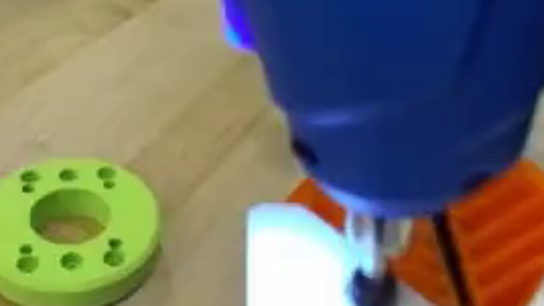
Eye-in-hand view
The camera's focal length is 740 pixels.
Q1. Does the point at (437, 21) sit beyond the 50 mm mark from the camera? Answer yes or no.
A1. Yes.

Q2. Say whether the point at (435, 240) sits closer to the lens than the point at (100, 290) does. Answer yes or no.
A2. Yes.

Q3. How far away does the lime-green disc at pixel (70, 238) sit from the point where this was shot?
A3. ~360 mm.

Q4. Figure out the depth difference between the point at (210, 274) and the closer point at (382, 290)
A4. ~264 mm.

